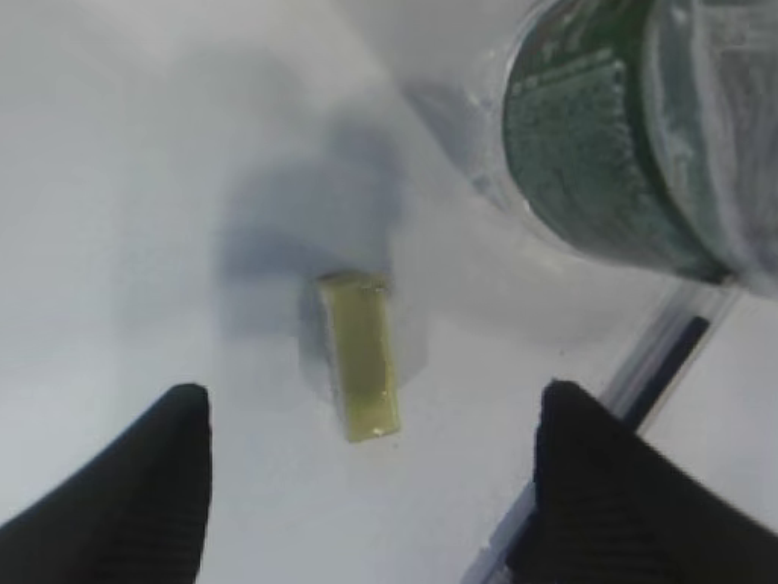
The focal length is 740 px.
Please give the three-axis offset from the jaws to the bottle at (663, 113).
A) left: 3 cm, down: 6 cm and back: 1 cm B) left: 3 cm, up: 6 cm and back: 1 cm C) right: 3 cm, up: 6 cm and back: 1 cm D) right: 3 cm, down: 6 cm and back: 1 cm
C
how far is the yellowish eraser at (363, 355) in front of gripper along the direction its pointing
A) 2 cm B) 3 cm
B
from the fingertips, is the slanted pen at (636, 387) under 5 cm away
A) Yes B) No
B
